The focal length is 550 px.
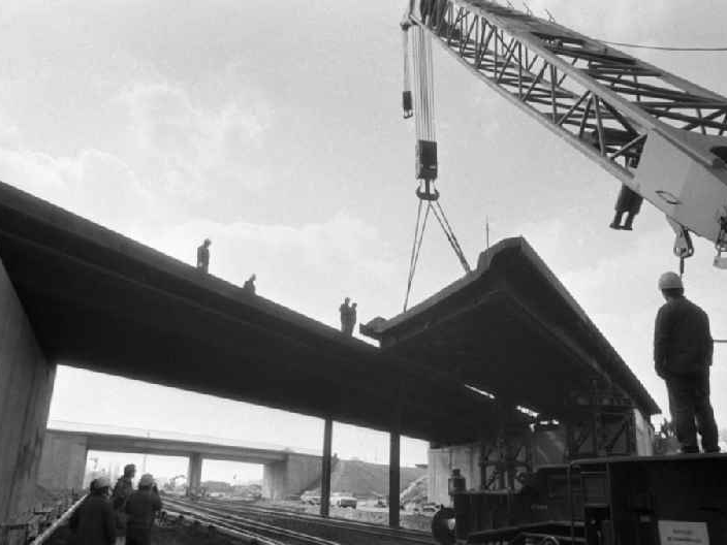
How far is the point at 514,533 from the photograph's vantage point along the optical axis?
7334 mm

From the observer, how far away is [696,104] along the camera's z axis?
389 inches

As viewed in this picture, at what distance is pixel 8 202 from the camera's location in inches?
381

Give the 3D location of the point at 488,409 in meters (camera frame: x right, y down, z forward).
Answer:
(5.98, 6.53, 26.25)

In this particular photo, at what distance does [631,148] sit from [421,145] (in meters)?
10.8

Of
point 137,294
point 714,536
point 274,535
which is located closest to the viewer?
point 714,536

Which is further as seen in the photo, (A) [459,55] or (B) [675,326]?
(A) [459,55]

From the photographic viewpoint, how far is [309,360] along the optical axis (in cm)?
1837

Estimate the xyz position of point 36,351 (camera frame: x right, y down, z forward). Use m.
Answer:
(-8.33, 2.02, 14.45)

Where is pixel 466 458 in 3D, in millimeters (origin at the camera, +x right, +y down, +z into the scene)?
(6319, 11461, 33897)

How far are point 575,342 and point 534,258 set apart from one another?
7183 mm

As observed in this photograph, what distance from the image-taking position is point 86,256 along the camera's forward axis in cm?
1170

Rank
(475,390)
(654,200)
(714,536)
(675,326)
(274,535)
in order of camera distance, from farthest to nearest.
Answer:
1. (475,390)
2. (274,535)
3. (654,200)
4. (675,326)
5. (714,536)

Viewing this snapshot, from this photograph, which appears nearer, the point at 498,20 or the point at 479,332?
the point at 498,20

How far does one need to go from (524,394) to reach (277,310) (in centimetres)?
1510

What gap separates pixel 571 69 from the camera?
36.0ft

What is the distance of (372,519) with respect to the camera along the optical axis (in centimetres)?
2993

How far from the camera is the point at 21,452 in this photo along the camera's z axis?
519 inches

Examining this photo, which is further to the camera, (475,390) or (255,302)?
(475,390)

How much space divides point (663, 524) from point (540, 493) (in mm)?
2343

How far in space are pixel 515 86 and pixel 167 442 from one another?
61.5 meters

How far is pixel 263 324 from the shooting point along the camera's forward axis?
15.5m

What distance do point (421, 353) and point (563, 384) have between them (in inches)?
340
